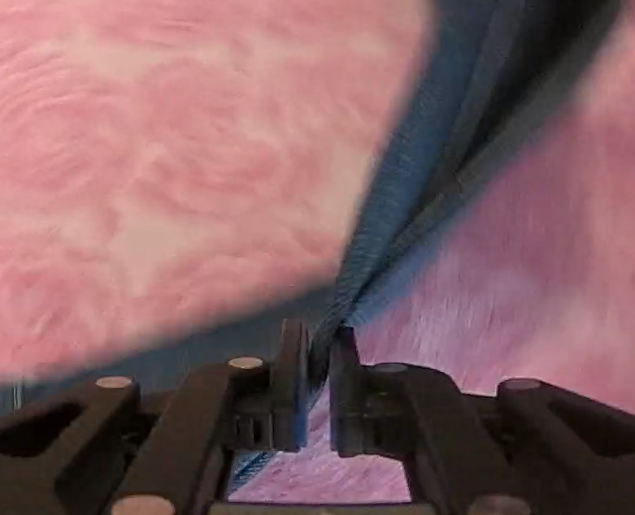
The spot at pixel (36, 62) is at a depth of 40.8cm.
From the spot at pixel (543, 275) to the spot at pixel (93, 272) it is 26.2cm.
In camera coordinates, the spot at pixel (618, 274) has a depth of 34.5cm.
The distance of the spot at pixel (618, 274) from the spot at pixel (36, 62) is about 43.4cm.
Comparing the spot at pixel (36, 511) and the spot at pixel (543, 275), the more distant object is the spot at pixel (543, 275).
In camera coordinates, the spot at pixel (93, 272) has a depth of 33.4cm.
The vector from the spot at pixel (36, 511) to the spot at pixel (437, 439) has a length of 5.3cm.
